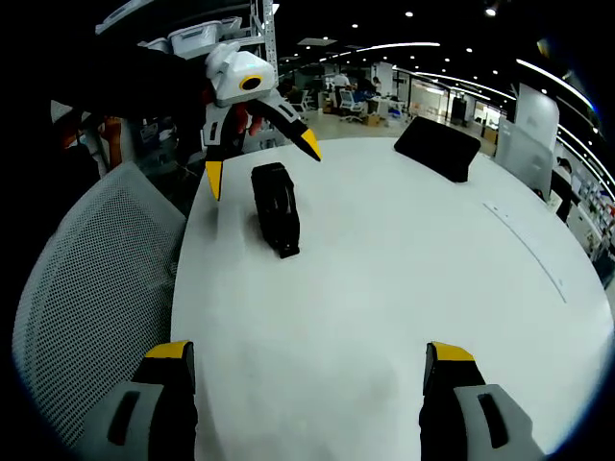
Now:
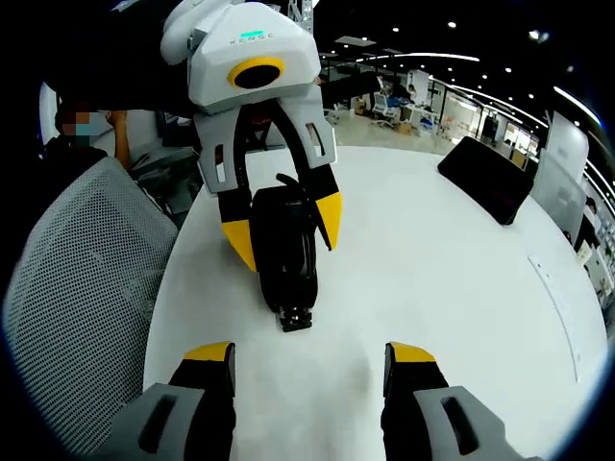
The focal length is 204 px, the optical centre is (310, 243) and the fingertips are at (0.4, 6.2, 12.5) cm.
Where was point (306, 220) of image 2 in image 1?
[287, 179]
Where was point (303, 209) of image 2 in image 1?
[284, 172]
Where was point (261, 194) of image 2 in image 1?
[256, 169]
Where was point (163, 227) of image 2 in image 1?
[175, 218]
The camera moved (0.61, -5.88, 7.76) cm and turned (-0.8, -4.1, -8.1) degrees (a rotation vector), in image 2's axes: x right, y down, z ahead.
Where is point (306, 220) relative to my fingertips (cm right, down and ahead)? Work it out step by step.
Match in image 1: (287, 179)
Lens distortion: too large to triangulate
Depth by eye ≈ 13.3 cm
Right of the camera = (x - centre x) * depth / focal length = (306 - 310) * 13.3 / 204 = -0.3 cm
Down from the camera = (y - centre y) * depth / focal length = (220 - 243) * 13.3 / 204 = -1.5 cm
Offset = (right, down, depth) - fingertips = (-0.3, -1.5, 13.3) - (0.4, 6.2, 12.5) = (-0.7, -7.7, 0.8) cm
Between the fingers? no
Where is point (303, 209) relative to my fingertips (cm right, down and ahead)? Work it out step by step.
Match in image 1: (284, 172)
Lens distortion: too large to triangulate
Depth by eye ≈ 13.2 cm
Right of the camera = (x - centre x) * depth / focal length = (303 - 310) * 13.2 / 204 = -0.5 cm
Down from the camera = (y - centre y) * depth / focal length = (209 - 243) * 13.2 / 204 = -2.2 cm
Offset = (right, down, depth) - fingertips = (-0.5, -2.2, 13.2) - (0.4, 6.2, 12.5) = (-0.9, -8.4, 0.7) cm
Between the fingers? no
